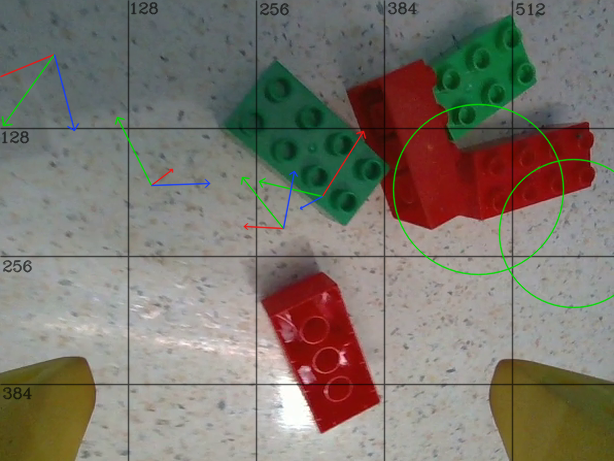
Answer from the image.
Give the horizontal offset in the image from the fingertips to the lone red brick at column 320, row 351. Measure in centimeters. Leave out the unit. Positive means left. -1.3
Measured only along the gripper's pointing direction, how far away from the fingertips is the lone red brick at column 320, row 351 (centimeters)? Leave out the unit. 6.3
